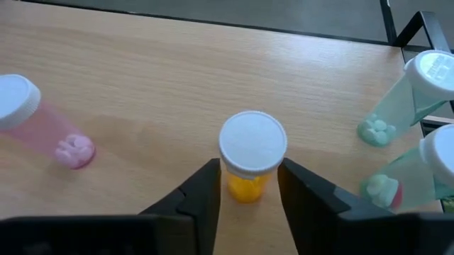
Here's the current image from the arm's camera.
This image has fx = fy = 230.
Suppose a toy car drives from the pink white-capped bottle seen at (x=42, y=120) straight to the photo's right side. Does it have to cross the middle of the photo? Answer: Yes
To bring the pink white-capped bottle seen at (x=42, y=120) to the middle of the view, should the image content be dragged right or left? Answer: Right
